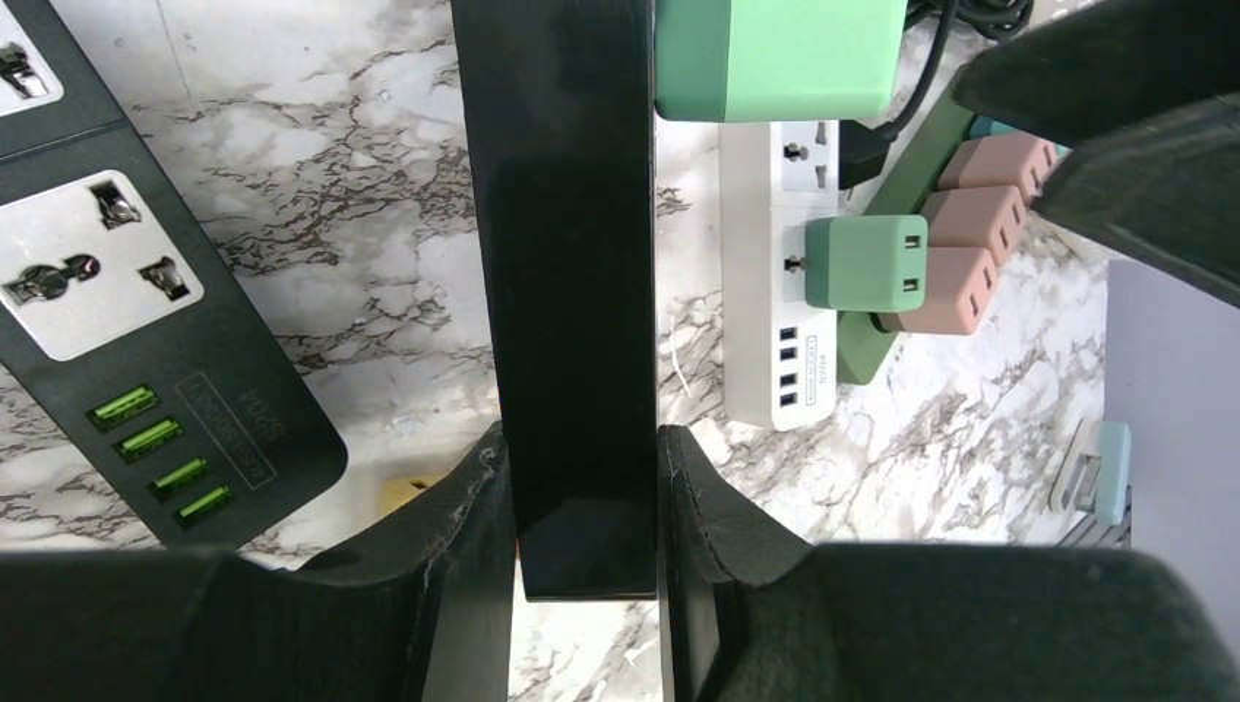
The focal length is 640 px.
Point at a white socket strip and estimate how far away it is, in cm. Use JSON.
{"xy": [777, 157], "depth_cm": 27.6}
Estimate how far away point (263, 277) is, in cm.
19.1
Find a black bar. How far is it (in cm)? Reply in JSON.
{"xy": [553, 51], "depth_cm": 9.5}
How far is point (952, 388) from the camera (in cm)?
45.8
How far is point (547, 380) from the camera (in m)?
0.12
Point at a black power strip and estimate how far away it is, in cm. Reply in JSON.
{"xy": [139, 350], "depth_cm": 15.0}
